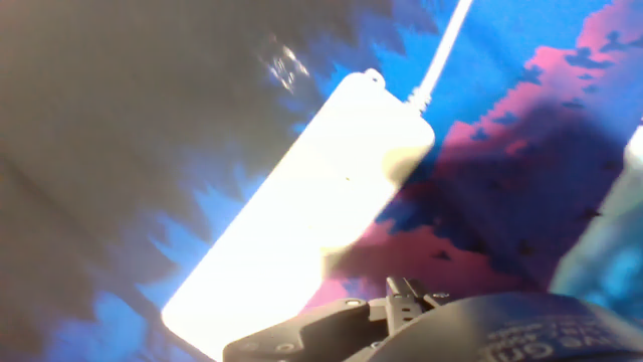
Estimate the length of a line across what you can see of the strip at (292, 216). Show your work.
Real size: about 7.5 cm
Edges: (258, 189), (338, 252)
Size in the image = sqrt((338 - 258)^2 + (252 - 189)^2) = 102 px
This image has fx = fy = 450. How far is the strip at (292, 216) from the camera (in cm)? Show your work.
Distance = focal length * real size / size in the image = 450 * 7.5 / 102 = 33.1 cm
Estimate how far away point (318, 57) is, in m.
0.315
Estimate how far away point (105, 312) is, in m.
0.346
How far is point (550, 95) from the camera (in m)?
0.318
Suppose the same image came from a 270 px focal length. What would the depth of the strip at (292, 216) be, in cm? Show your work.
Distance = focal length * real size / size in the image = 270 * 7.5 / 102 = 19.9 cm
